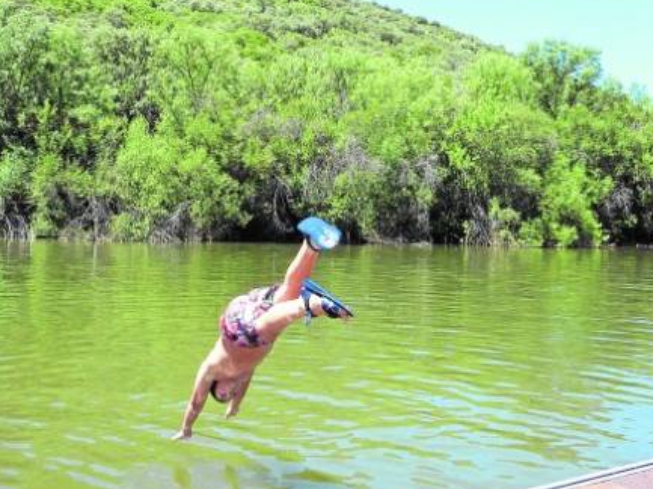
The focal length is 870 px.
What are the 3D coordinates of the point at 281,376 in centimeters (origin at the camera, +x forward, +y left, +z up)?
(1263, 65, -190)

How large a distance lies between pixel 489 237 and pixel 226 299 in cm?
3404

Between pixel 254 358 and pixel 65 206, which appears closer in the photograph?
pixel 254 358

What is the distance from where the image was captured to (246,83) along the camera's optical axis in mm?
55900

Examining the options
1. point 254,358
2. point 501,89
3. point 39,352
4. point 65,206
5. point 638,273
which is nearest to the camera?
point 254,358

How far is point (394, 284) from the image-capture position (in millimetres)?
26573

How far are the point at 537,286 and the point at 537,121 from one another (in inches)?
1214

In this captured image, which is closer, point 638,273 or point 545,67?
point 638,273

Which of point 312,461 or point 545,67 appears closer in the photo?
point 312,461

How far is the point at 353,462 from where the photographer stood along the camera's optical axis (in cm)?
849

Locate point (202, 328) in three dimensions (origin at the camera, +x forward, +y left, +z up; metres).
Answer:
(16.78, 2.37, -1.60)

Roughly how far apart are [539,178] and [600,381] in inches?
1680

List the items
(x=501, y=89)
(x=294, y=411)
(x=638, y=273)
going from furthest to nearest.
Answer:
(x=501, y=89), (x=638, y=273), (x=294, y=411)

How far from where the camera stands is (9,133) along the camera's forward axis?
54.2 m

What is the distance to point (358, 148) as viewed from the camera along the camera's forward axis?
173ft

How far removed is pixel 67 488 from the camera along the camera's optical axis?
24.7ft

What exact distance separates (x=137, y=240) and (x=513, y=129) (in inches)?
931

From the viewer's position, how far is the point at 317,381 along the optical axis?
40.5ft

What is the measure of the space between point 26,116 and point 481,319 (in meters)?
42.4

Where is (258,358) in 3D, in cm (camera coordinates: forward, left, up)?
(671, 52, -87)

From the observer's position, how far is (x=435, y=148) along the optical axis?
178 ft

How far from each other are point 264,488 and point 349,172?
148ft

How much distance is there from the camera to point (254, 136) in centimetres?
5288
